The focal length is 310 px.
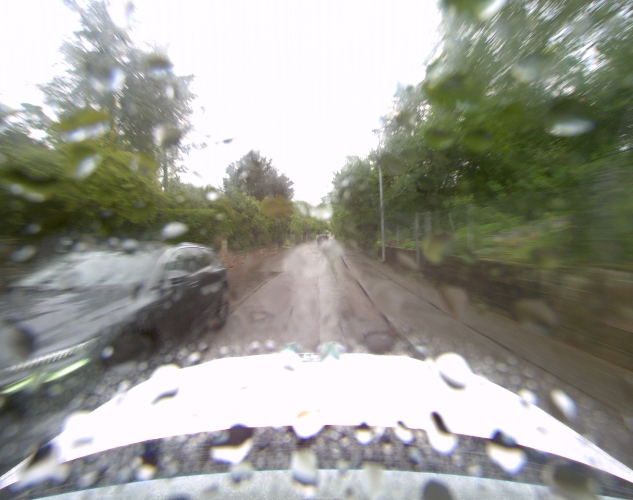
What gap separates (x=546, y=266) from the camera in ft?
13.8

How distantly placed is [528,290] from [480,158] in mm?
12957

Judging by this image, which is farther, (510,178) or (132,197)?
(510,178)

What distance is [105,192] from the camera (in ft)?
29.2

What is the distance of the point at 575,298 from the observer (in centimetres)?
375

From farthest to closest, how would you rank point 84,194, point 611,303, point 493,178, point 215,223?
point 493,178
point 215,223
point 84,194
point 611,303

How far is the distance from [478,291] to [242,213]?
11362mm

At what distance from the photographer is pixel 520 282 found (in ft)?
15.5

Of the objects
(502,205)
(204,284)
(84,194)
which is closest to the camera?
(204,284)

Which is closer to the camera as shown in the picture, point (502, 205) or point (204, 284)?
point (204, 284)

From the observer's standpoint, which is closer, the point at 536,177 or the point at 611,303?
the point at 611,303

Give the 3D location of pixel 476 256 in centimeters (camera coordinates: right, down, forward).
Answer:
(315, 12, 636)

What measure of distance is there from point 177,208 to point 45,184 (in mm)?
5098

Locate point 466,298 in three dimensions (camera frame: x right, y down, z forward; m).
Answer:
(2.95, 0.93, 6.39)

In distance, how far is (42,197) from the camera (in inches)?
337

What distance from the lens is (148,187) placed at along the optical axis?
9.61 m

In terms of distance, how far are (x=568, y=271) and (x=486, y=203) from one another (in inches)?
544

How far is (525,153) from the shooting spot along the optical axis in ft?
54.5

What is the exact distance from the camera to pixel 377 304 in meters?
6.56

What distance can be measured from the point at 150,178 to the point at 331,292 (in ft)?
22.6

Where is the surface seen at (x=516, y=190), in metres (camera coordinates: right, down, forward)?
(9.83, -2.92, 15.71)

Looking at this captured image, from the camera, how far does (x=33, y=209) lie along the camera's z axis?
30.8ft

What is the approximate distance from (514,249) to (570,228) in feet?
5.22
